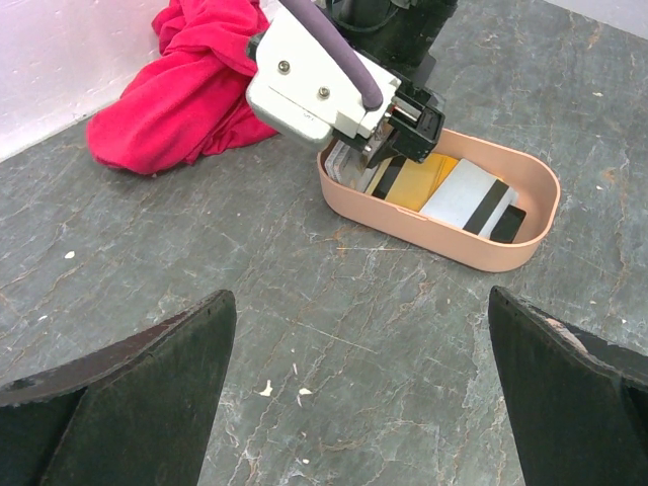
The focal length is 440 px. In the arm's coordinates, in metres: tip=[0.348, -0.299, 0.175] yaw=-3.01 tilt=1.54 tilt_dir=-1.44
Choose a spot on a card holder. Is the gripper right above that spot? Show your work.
Card holder: at (489, 255)
Spot straight below the gripper: (370, 429)
Offset right in the image ≈ 0.088 m
Offset up in the image ≈ 0.110 m
Image right, in the arm's axes = (cos(yaw), sin(yaw)) = (cos(-3.01), sin(-3.01)) = (-0.991, -0.131)
Image up, in the arm's axes = (-sin(yaw), cos(yaw)) = (0.131, -0.991)
Move = offset right × image right + offset up × image up = 0.088 × (-0.991, -0.131) + 0.110 × (0.131, -0.991) = (-0.073, -0.121) m
Goal = tip + move = (0.348, -0.299) + (-0.073, -0.121) = (0.275, -0.420) m
Length of the move = √((-0.073)² + (-0.121)²) = 0.141 m
Lined up (within 0.02 m)? 0.141 ≥ 0.02, so no
